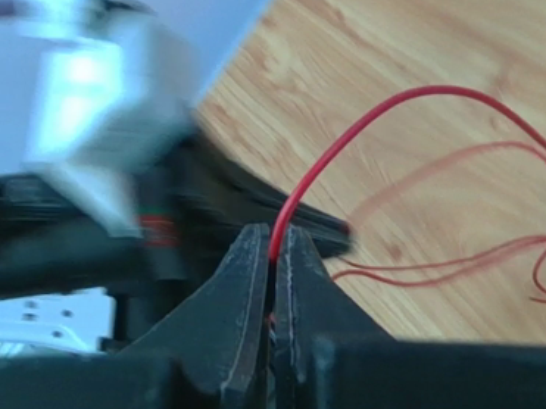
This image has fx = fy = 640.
Query: which is deeper the spot at x=11, y=259 or the spot at x=479, y=99
Use a full sentence.
Result: Between the spot at x=11, y=259 and the spot at x=479, y=99, the more distant from the lens is the spot at x=479, y=99.
Query: Taking depth into account, what's the distance between the spot at x=11, y=259 and the spot at x=61, y=191 (m)? Use a full sentence.
Result: The distance of the spot at x=11, y=259 from the spot at x=61, y=191 is about 0.034 metres.
Query: How far away from the viewer does the spot at x=61, y=191 sit (m)? Use a full sentence.
Result: Along the camera's viewing axis, the spot at x=61, y=191 is 0.263 metres out.
Query: Measure the spot at x=97, y=194 to the spot at x=437, y=303, straight line. Give it in m. Use a full sentence.
Result: Measured in 3D, the distance from the spot at x=97, y=194 to the spot at x=437, y=303 is 0.373 metres.
Query: What's the z-distance of the spot at x=97, y=194 from the camera (m)? Use a full sentence.
Result: The camera sees the spot at x=97, y=194 at a depth of 0.234 metres.
Query: For this image, determine the depth of the spot at x=162, y=161. Give it in m. Use a full sentence.
Result: The distance between the lens and the spot at x=162, y=161 is 0.245 metres.
Query: What depth would a depth sensor at the camera report for the spot at x=437, y=303 (m)? Use a full sentence.
Result: The distance from the camera to the spot at x=437, y=303 is 0.535 metres.
